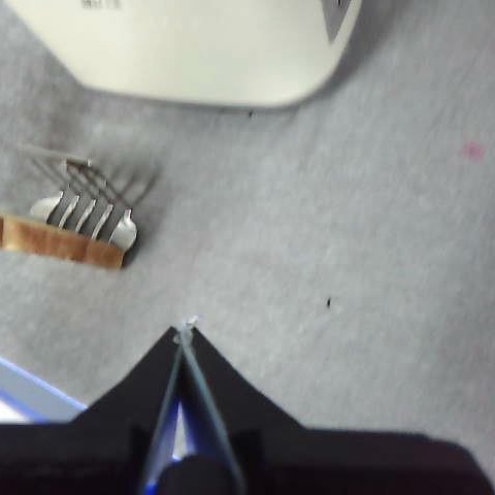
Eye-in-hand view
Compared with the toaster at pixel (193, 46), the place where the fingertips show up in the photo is lower.
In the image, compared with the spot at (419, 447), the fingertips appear higher.
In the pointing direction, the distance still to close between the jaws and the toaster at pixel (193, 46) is 21.3cm.
